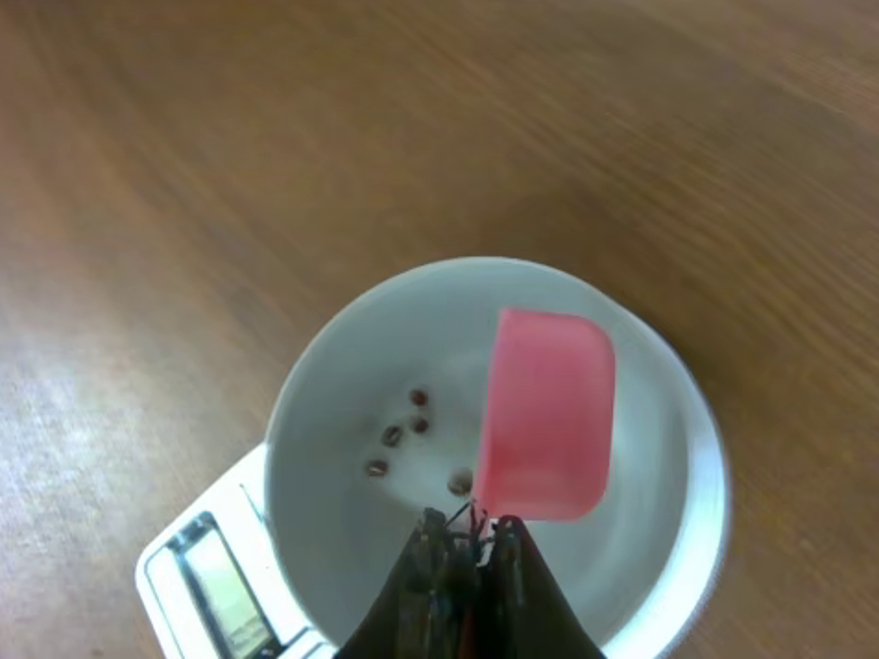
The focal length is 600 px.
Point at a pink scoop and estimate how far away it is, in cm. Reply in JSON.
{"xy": [551, 383], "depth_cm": 10.9}
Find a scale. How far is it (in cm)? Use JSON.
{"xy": [218, 600], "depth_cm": 23.0}
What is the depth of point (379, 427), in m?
0.212
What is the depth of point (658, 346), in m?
0.212
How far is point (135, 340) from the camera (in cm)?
31.5
